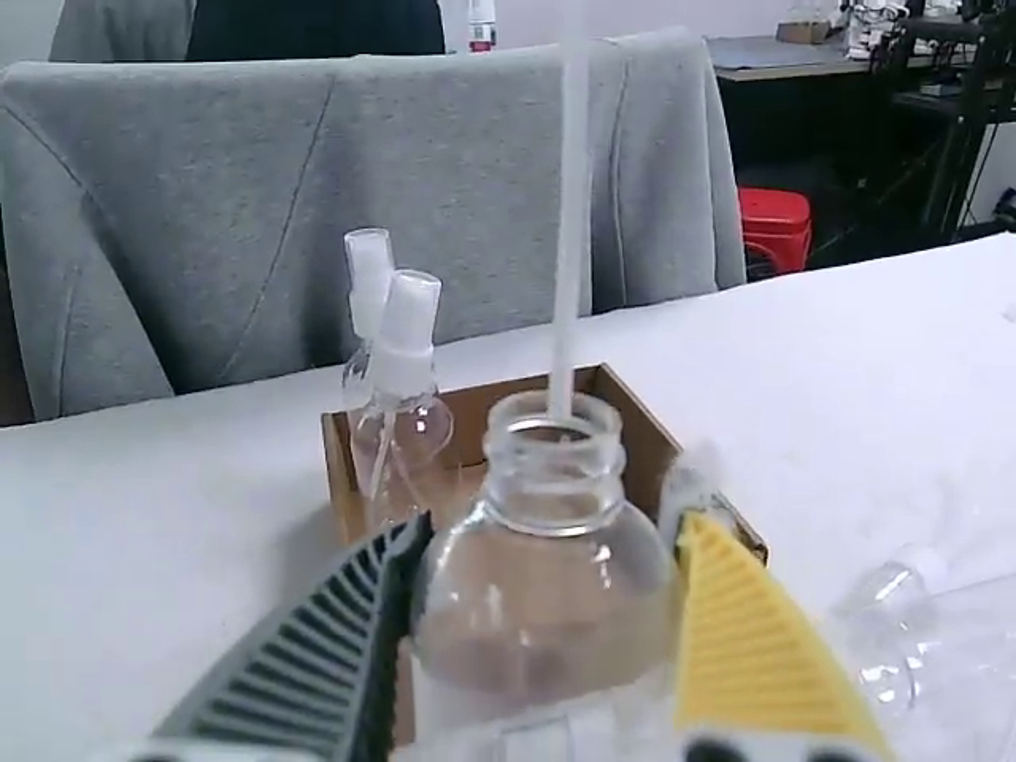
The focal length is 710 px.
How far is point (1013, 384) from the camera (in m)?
0.424
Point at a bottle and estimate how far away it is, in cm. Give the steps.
Location: (548, 594)
Edges: (419, 570), (677, 570)
Apparent span = 677 - 419 = 258 px
Physical span: about 4.0 cm
Distance from the camera = focal length * physical span / apparent span = 710 * 4.0 / 258 = 11.0 cm
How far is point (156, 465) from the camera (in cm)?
41.6
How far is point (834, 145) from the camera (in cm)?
204.8
